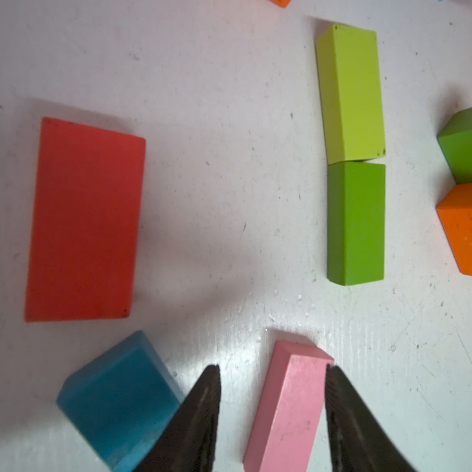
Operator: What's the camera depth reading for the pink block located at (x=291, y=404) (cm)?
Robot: Approximately 12.5cm.
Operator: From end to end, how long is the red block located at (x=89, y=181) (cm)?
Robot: Roughly 6.1cm.
